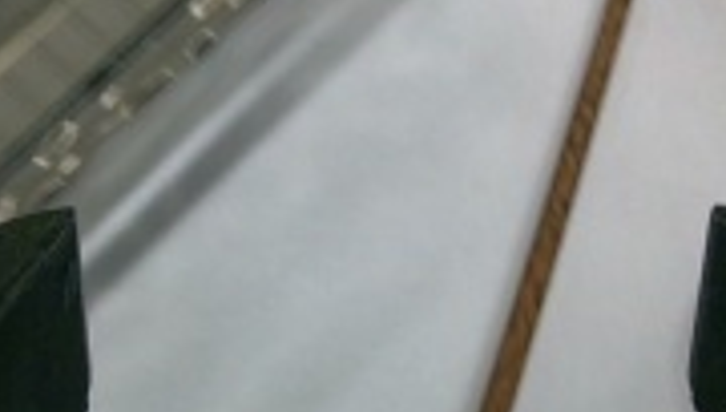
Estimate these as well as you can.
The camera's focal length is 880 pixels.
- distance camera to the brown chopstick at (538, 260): 18.7 centimeters
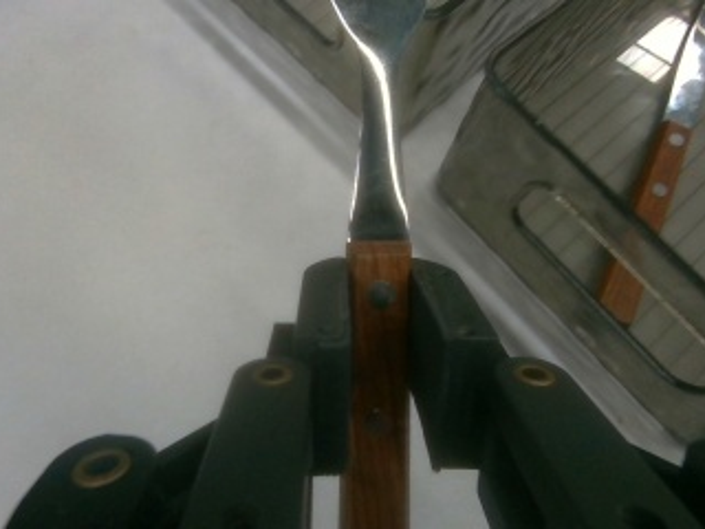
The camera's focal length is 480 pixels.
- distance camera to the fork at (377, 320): 8.4 centimeters
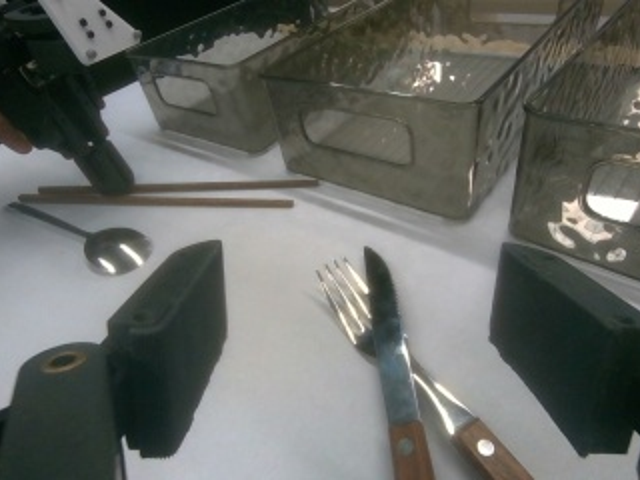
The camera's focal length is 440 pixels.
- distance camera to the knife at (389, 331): 20.2 centimeters
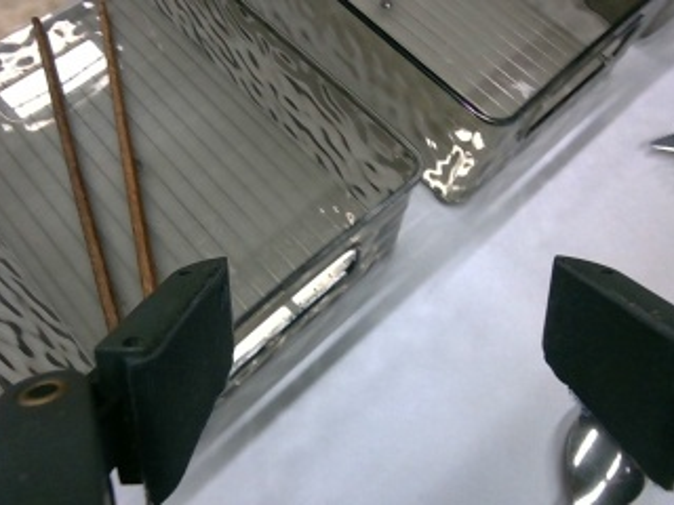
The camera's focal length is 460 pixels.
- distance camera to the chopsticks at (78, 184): 24.5 centimeters
